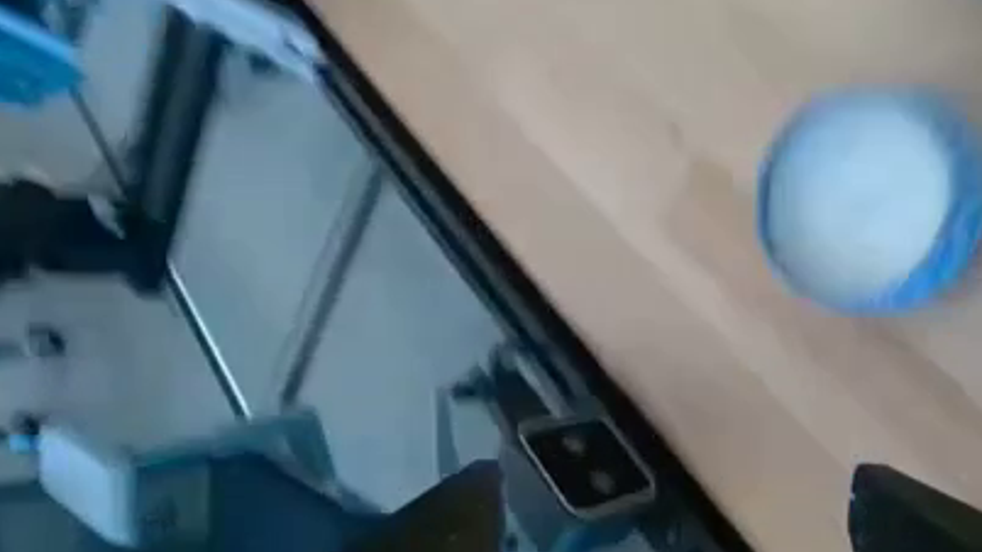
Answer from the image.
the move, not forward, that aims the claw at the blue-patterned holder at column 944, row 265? 78 millimeters right, 6 millimeters up.
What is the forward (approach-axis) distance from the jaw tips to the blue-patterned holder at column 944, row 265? Approximately 111 millimeters.
